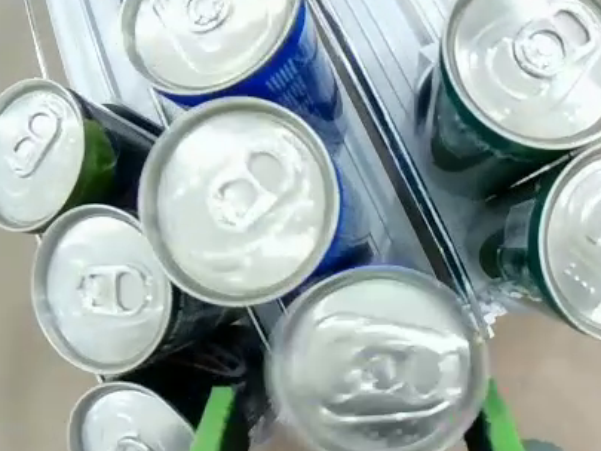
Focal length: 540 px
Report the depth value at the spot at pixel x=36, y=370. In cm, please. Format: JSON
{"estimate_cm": 30.2}
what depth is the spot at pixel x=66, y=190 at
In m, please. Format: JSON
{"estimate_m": 0.162}
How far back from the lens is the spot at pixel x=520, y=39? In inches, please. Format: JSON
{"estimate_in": 4.8}
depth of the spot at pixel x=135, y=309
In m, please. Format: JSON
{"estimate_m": 0.154}
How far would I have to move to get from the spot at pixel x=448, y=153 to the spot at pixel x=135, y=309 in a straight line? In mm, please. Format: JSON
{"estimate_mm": 120}
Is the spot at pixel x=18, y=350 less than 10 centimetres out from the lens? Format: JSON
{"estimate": false}
